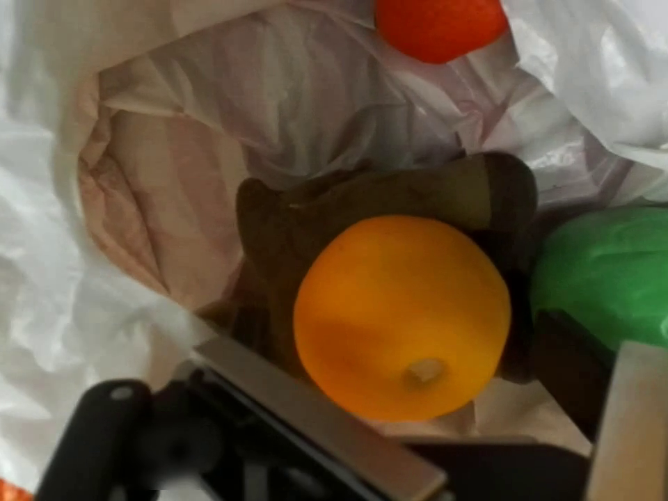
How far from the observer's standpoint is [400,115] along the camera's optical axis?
217mm

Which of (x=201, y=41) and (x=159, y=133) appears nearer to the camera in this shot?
(x=201, y=41)

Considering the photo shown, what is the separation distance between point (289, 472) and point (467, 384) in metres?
0.085

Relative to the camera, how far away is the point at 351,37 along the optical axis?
0.204 meters

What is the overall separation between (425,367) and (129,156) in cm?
18.0

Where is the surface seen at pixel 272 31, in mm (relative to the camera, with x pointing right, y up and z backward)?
(-25, 90, -208)

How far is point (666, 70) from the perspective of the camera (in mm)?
159

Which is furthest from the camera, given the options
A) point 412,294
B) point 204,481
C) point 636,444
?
point 412,294

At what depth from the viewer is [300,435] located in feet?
0.280

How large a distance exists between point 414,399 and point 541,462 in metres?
0.069

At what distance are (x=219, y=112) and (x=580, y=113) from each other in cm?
14.5

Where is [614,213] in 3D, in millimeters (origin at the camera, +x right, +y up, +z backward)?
(101, 13, -191)

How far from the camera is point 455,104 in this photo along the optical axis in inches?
8.14

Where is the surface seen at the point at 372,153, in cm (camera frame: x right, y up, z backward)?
(1.7, 4.3, -22.6)

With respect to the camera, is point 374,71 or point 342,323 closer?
point 342,323

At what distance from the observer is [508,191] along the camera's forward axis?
0.191m

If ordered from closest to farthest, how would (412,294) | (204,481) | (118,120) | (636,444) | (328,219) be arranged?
1. (636,444)
2. (204,481)
3. (412,294)
4. (328,219)
5. (118,120)

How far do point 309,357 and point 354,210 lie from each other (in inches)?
2.43

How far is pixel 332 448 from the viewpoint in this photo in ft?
0.271

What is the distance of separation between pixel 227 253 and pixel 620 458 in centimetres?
21.5

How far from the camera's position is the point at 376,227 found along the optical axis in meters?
0.170

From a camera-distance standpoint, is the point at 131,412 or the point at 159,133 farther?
the point at 159,133

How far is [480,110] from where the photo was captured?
0.673 ft
